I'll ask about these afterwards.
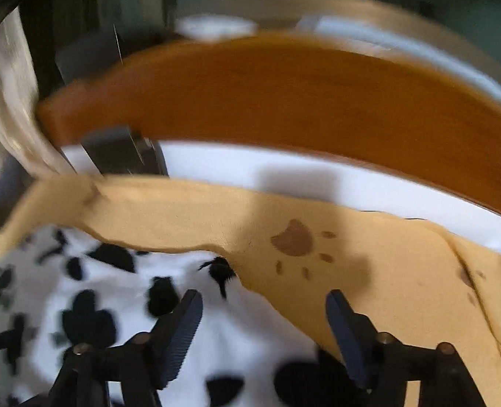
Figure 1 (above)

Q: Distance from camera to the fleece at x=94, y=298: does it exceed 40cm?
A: no
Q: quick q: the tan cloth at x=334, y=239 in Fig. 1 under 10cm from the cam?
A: no
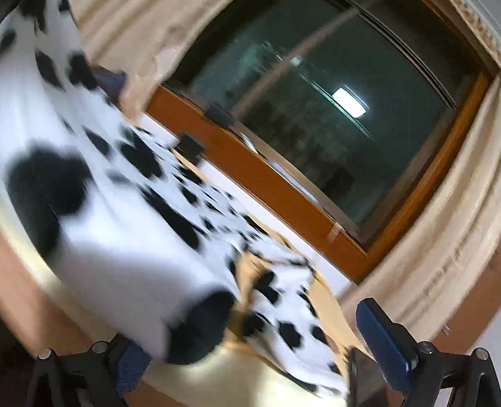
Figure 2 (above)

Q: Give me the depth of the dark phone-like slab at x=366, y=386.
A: Maybe 18.6cm.
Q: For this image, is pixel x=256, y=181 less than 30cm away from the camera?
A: no
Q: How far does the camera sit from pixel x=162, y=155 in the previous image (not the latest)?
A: Its depth is about 29.7cm.
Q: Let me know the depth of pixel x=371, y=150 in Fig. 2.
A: 87.8cm from the camera.
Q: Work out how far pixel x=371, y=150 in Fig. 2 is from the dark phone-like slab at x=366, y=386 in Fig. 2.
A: The distance is about 91.5cm.
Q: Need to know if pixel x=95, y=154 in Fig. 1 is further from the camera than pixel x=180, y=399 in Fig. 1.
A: yes
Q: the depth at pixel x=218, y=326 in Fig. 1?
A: The depth is 14.1cm.
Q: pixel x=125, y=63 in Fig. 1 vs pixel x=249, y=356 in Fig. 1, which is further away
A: It's pixel x=125, y=63 in Fig. 1.
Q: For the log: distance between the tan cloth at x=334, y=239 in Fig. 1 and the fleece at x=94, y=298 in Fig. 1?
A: Close to 23.0cm.
